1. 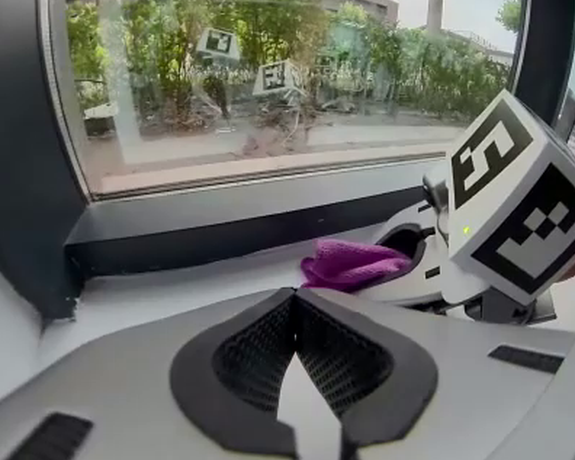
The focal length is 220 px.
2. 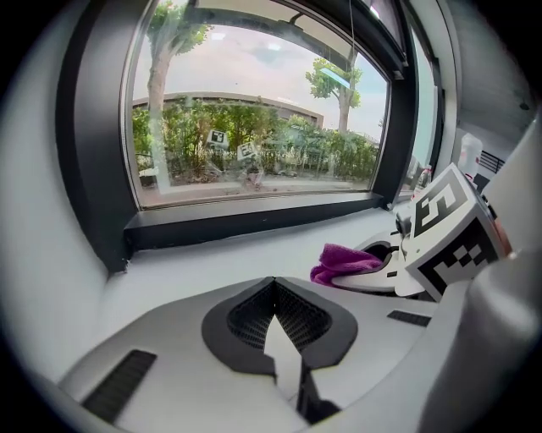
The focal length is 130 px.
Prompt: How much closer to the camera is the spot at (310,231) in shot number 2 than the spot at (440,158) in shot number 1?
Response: 0.054m

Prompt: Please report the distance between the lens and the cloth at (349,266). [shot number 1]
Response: around 0.183m

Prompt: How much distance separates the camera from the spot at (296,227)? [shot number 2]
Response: around 0.312m

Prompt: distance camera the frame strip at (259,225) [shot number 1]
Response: around 0.229m

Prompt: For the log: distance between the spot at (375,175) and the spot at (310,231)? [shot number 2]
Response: around 0.514m

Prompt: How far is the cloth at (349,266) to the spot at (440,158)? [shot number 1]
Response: around 0.342m

